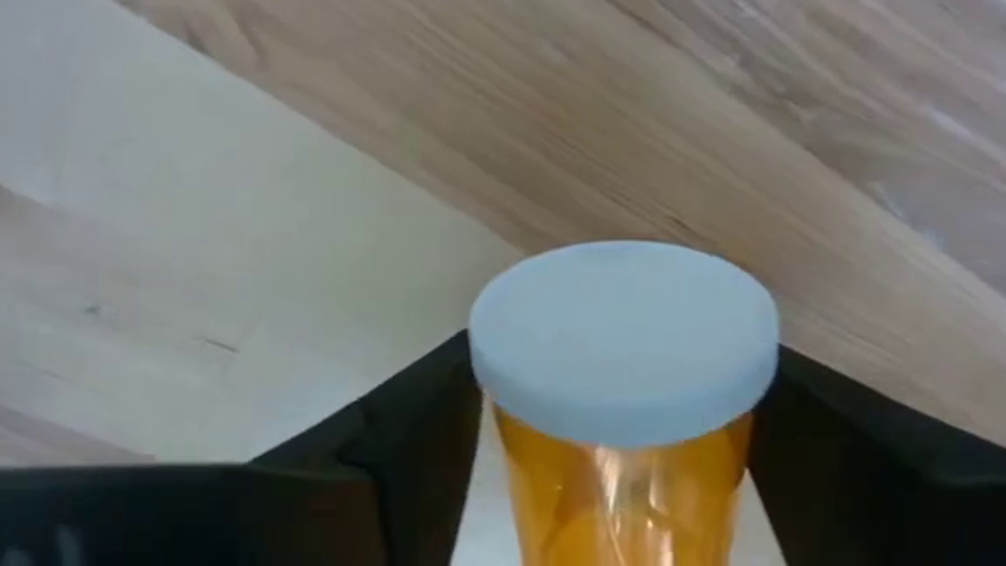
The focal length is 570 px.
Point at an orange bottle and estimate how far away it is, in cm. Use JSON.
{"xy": [619, 409], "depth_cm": 7.5}
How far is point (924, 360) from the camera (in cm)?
11.5
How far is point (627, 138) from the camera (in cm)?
9.9
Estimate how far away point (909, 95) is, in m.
0.095
